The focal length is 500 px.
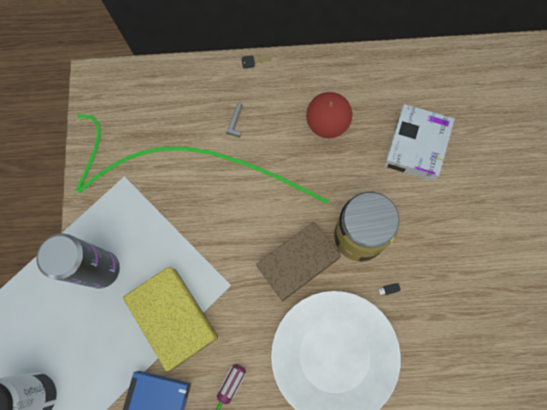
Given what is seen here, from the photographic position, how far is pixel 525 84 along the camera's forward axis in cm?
74.8

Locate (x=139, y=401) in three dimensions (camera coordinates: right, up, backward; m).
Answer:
(-0.168, -0.246, -0.638)

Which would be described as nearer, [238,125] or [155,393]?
[155,393]

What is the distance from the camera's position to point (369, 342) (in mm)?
663

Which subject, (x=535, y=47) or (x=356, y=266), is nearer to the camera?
(x=356, y=266)

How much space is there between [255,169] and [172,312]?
0.753 feet

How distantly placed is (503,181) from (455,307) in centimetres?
19.4

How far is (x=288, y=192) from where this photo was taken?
0.724m

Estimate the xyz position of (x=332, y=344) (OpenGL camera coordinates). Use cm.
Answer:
(7.9, -18.5, -66.6)

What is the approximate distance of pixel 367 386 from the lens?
2.123 ft

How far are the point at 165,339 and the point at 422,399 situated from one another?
340mm

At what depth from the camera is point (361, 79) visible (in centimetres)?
76.2

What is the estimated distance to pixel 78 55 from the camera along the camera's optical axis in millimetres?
1496

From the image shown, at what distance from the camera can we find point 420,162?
0.695 metres

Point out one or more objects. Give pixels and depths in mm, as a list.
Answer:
- hex key [234,121]: 745 mm
- box [419,143]: 702 mm
- jar [366,226]: 590 mm

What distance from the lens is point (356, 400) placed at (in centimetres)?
64.1

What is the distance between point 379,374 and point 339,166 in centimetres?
29.0

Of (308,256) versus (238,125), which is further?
(238,125)
